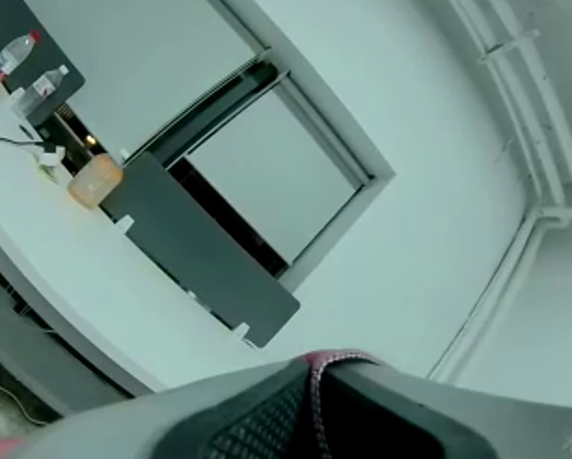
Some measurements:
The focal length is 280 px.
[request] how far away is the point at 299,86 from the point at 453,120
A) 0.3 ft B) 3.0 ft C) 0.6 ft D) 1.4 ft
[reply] B)
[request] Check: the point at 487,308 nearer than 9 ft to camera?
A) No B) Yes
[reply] B)
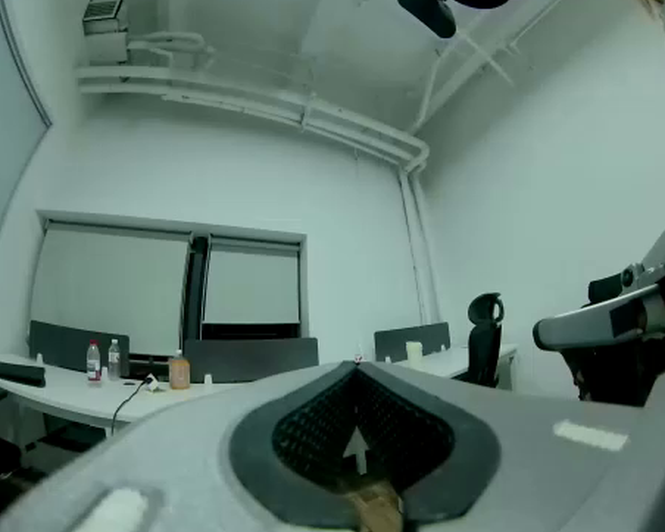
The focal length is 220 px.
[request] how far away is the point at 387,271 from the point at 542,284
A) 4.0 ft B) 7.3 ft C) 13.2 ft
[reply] A)
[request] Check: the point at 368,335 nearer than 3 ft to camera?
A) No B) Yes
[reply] A)
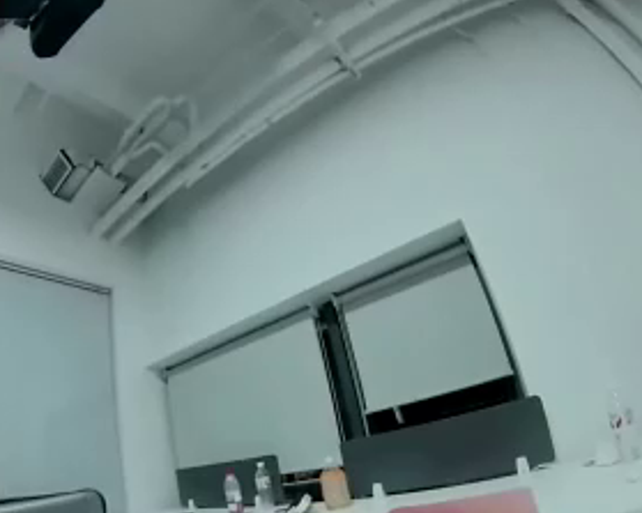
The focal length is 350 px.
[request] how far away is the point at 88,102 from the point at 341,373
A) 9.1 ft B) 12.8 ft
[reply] A)
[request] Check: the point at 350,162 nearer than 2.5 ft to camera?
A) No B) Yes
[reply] A)
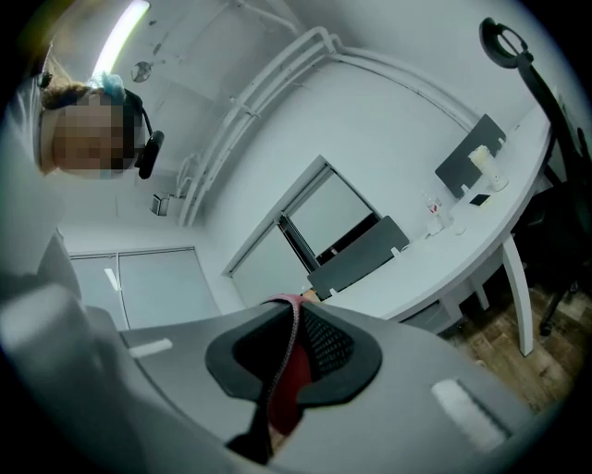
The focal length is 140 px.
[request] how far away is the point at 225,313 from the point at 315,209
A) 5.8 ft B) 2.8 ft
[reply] A)
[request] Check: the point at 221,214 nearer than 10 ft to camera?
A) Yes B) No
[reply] A)
